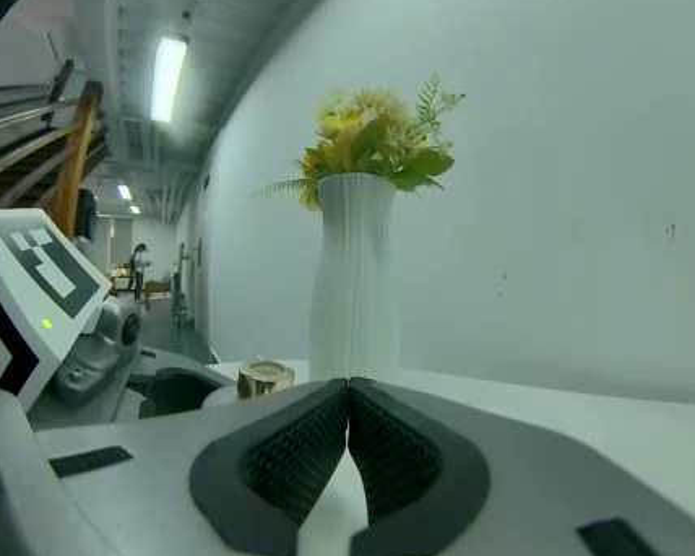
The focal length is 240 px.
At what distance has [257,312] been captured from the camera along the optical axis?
116.7cm

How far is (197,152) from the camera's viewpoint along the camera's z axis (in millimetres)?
2832

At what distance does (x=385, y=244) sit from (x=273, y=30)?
2092 mm

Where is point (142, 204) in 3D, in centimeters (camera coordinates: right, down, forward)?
(-347.6, -114.4, 330.4)

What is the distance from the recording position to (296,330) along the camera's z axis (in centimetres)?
88.7

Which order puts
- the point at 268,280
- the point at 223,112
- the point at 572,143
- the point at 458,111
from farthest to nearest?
the point at 223,112
the point at 268,280
the point at 458,111
the point at 572,143

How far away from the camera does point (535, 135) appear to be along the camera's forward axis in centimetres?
28.8

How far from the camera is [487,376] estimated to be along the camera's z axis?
1.302 feet

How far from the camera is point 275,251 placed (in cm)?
100.5

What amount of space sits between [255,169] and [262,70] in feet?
2.65

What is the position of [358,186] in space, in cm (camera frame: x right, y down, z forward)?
(0.9, -7.7, 19.5)

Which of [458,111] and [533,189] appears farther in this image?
[458,111]

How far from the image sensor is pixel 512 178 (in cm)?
32.9

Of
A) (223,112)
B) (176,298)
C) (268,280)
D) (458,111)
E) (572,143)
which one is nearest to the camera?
(572,143)

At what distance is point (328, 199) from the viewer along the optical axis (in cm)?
20.5

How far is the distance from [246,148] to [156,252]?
320.5cm

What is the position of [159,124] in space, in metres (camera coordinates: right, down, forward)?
(-2.118, -1.638, 2.012)

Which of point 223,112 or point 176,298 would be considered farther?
point 176,298

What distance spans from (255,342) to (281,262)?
19.41 inches

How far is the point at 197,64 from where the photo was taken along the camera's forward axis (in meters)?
1.49

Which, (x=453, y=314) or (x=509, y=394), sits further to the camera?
(x=453, y=314)

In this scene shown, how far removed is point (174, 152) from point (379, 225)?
3866 millimetres

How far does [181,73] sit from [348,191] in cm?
220.8
